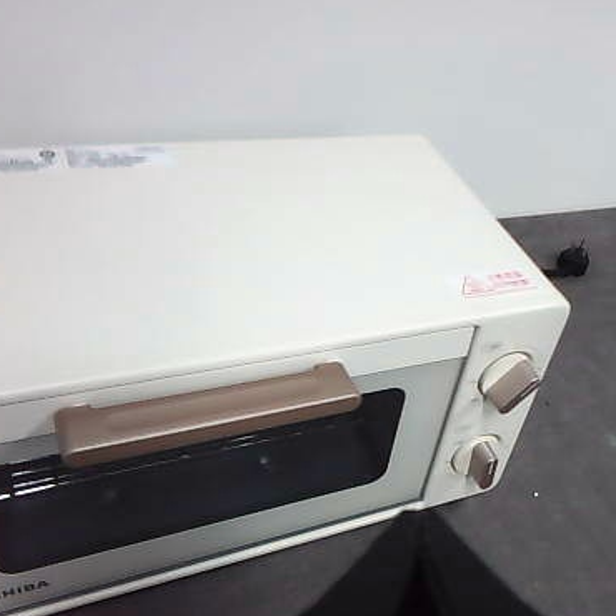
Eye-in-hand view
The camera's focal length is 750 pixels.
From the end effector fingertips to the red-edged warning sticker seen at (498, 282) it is 32.6cm.
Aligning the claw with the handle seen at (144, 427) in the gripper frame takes 11.9cm to the left and 6.2cm down.
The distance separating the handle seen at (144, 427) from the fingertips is 23.8cm.
